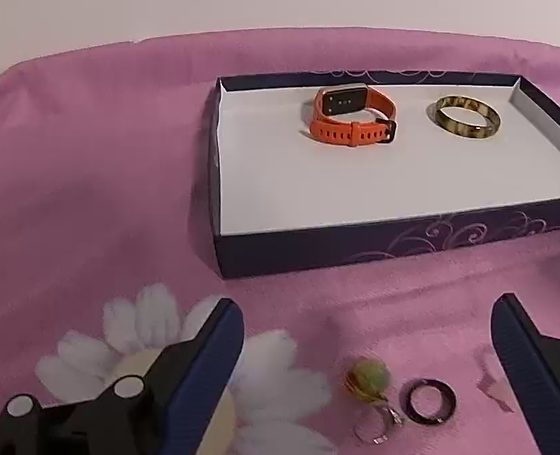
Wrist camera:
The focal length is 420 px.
Relative to the camera, the point at (341, 191) sits at a depth of 0.265 m.
The dark blue open box at (410, 241) lies at roughly 0.215 m from the camera.
Measured from the camera, the point at (189, 351) is 0.095 m away.
Seen from the camera, the point at (103, 269) lies at a depth of 0.221 m.
The depth offset of the point at (361, 450) relative to the point at (239, 319) is 0.032 m.
Along the optical axis, the point at (474, 17) lies beyond the point at (19, 176) by 0.108 m.
